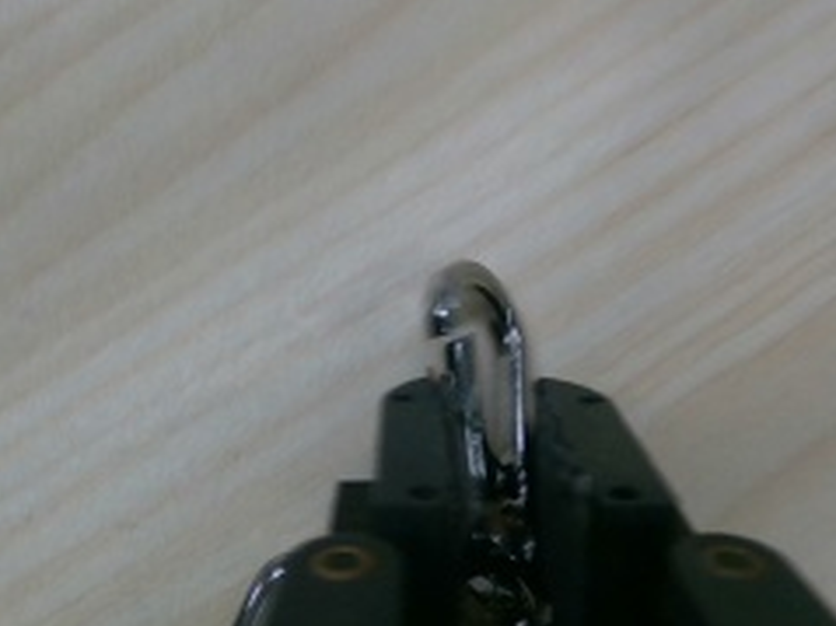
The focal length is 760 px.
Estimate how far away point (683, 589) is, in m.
0.07
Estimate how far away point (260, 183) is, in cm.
12.1
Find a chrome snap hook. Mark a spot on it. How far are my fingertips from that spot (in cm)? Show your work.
Where the fingertips would meet: pixel (493, 438), depth ≈ 11.4 cm
Chrome snap hook: pixel (473, 309), depth ≈ 11.1 cm
Forward = object depth - fingertip depth = 11.1 - 11.4 = -0.3 cm
Right of the fingertips ≈ -0.3 cm
Down from the fingertips ≈ -1.9 cm
Distance = sqrt(forward^2 + right^2 + down^2) = sqrt((-0.3)^2 + (-0.3)^2 + (-1.9)^2) = 1.9 cm
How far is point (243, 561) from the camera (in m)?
0.12
